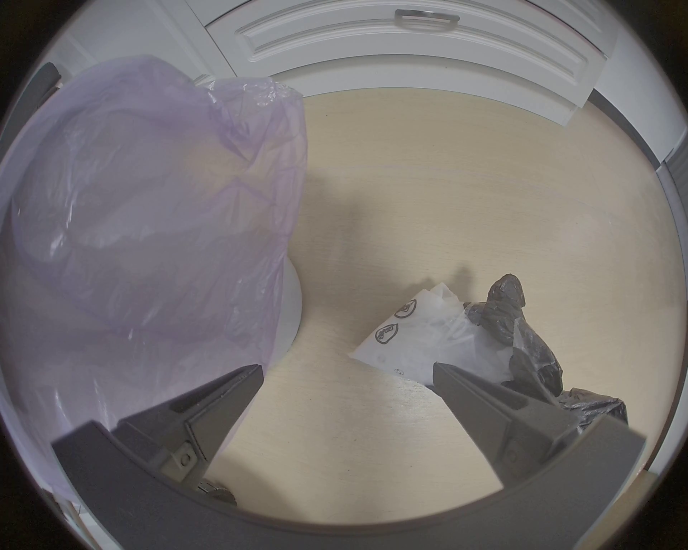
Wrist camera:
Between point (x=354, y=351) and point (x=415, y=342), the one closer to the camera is point (x=415, y=342).
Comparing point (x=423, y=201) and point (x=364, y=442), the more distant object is point (x=423, y=201).
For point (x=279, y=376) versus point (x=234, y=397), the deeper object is point (x=279, y=376).
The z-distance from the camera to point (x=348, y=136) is twenty-seven centimetres.
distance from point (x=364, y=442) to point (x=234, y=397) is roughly nineteen centimetres
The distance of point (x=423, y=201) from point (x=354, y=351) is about twenty centimetres.
